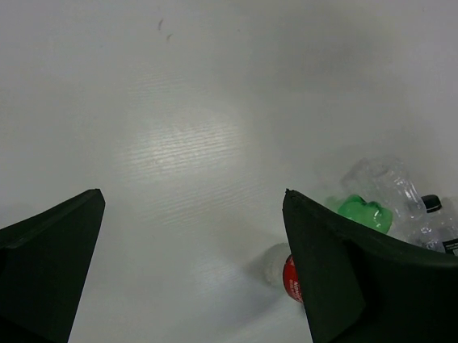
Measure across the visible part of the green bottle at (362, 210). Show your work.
Real span ~ 6.3 cm
Endpoints: (343, 202), (391, 222)
Apparent span = sqrt((391 - 343)**2 + (222 - 202)**2) = 52 px
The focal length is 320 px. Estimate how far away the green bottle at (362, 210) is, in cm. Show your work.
Depth = focal length * real span / apparent span = 320 * 6.3 / 52 = 38.8 cm
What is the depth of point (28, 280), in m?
0.088
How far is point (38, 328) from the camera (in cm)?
9.4
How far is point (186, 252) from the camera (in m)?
0.353
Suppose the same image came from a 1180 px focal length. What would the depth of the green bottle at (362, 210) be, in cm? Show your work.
Depth = focal length * real span / apparent span = 1180 * 6.3 / 52 = 143.0 cm
